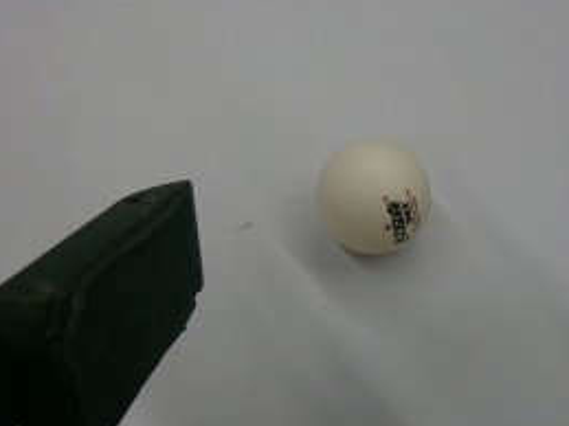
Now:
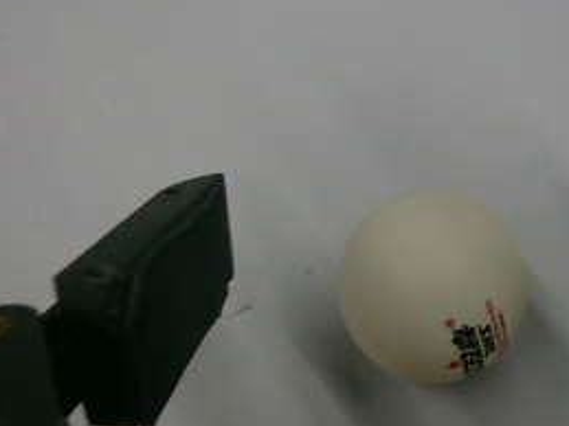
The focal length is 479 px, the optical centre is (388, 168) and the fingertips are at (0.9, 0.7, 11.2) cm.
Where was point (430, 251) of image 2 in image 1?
[374, 164]
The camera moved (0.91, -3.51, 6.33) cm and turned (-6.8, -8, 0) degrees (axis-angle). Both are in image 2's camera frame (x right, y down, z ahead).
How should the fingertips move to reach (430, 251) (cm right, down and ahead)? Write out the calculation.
Match in image 1: (374, 164)
Lens distortion: small
Corrected for the turn = (374, 164) rotated by (6.8, 8, 0) degrees = (441, 107)
Disparity in y = 107 - 251 = -144 px
Pixels from centre = 107 - 168 = -61 px
Depth = (focal length * move down - pixels from centre * move ahead) / disparity = (479 * (-3.51) - (-61) * 6.33) / (-144) = (-1681.29 - (-386.13)) / (-144) = -1295.16 / (-144) = 9.0 cm
Right of the camera = (x - centre x) * depth / focal length = (430 - 388) * 9.0 / 479 = 0.8 cm
Down from the camera = (y - centre y) * depth / focal length = (251 - 168) * 9.0 / 479 = 1.6 cm
From the fingertips = (right, down, depth) - fingertips = (0.8, 1.6, 9.0) - (0.9, 0.7, 11.2) = (-0.1, 0.9, -2.2) cm
Between the fingers? yes
